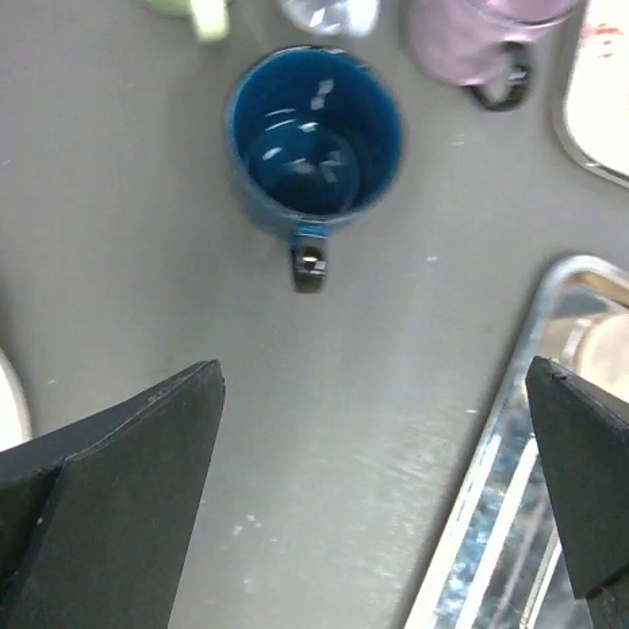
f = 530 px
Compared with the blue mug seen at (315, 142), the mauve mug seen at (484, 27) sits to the right in the photo.
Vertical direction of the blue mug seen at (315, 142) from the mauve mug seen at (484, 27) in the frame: down
